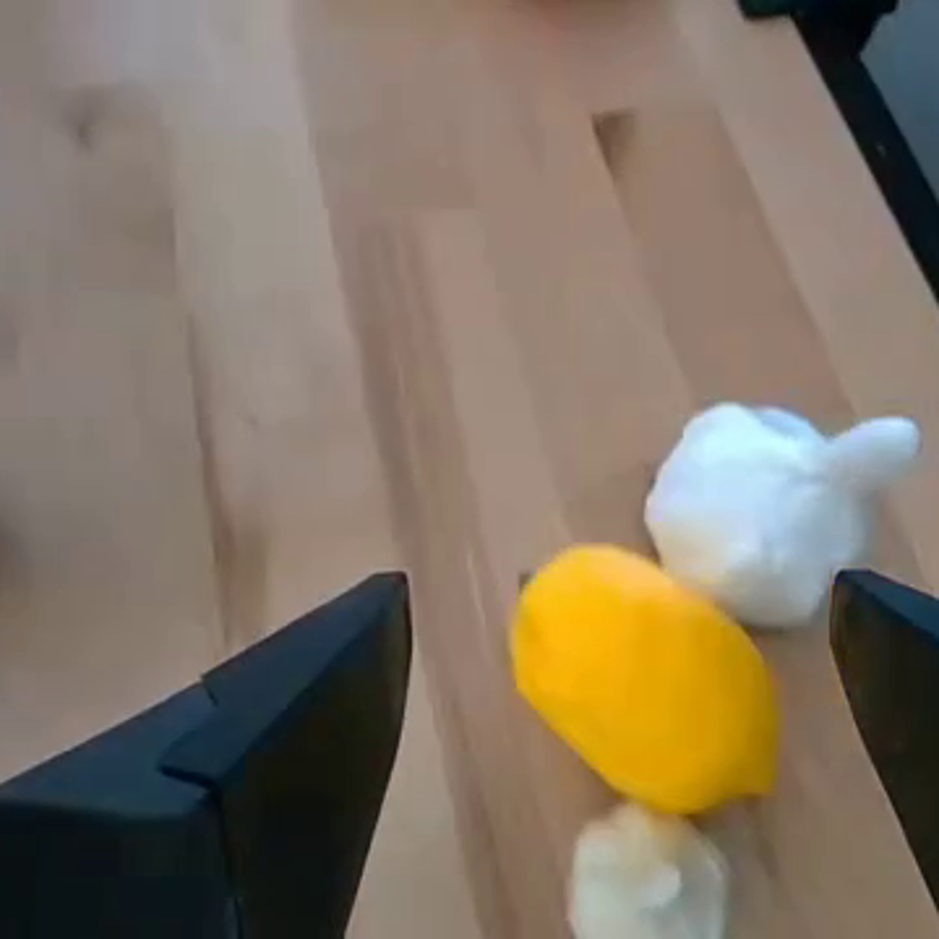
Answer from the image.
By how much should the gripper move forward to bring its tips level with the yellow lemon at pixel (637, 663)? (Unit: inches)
About 2.2 in.
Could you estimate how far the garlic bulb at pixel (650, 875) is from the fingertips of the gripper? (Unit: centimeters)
About 9.6 cm.
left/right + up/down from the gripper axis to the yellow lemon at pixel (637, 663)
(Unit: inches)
Right: 0.4 in / down: 1.6 in.
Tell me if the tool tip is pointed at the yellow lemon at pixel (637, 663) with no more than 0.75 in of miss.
No.
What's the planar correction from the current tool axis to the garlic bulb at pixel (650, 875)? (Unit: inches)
Right: 0.5 in / down: 3.3 in.
